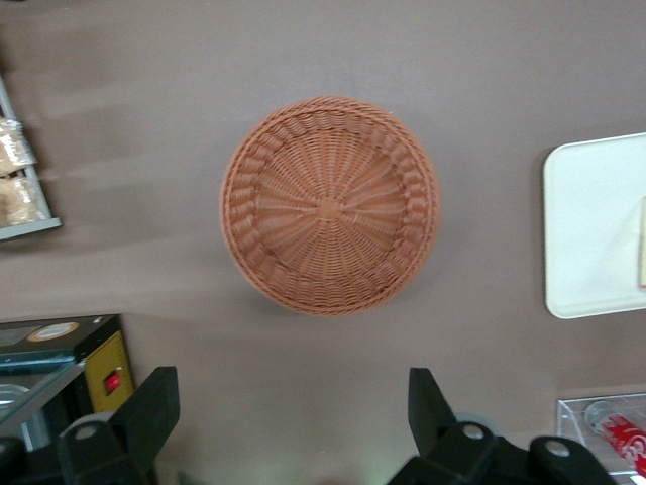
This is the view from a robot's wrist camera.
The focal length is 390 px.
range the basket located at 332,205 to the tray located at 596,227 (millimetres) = 395
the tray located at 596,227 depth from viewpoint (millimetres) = 580
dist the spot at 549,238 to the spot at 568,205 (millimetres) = 55
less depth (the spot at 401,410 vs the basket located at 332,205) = basket located at 332,205
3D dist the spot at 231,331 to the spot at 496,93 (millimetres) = 527
